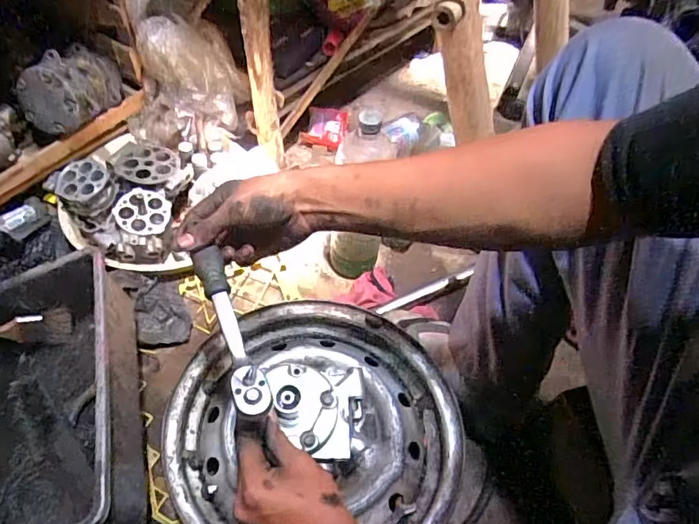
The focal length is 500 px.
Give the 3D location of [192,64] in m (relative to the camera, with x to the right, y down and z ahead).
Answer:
(-0.295, -0.366, 0.934)

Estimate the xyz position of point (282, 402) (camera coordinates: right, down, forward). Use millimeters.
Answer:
(-63, 130, 453)

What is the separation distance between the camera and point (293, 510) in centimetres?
38.5

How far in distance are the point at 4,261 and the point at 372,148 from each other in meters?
0.645

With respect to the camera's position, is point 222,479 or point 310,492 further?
point 222,479

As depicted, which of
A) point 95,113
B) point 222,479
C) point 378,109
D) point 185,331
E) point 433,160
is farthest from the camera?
point 378,109

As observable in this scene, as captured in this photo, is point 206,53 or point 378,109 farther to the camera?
point 378,109

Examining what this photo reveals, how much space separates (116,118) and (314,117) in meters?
0.407

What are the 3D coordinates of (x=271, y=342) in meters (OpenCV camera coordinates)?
(-0.111, 0.115, 0.696)

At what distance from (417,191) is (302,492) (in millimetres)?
265

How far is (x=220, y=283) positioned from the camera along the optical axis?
443 mm

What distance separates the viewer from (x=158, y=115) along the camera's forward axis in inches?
39.41

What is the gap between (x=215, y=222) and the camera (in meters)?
0.446

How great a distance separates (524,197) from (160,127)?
0.831 meters

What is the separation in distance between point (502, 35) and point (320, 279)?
0.890m

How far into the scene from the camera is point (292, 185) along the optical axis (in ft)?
1.486

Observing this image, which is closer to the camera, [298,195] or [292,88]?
[298,195]

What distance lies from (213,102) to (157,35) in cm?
14.6

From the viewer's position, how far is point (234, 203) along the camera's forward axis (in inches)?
17.55

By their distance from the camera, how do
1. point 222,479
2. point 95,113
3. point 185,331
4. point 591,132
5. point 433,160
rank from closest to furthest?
point 591,132
point 433,160
point 222,479
point 185,331
point 95,113

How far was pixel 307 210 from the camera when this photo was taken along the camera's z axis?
460mm

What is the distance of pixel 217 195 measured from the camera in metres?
0.488

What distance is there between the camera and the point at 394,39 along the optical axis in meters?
1.170
